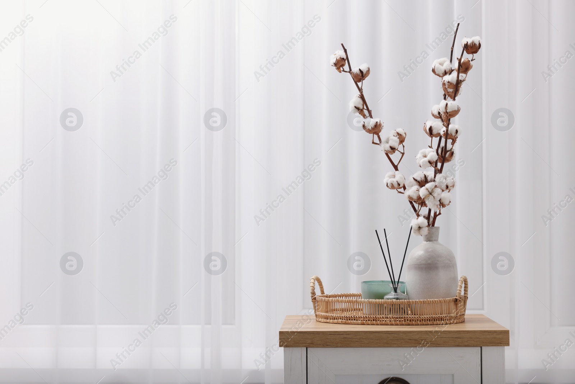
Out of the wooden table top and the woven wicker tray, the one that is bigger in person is the wooden table top.
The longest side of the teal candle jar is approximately 0.10 m.
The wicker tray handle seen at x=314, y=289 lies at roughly 1.42 m from the camera.
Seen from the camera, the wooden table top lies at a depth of 1.30 m.
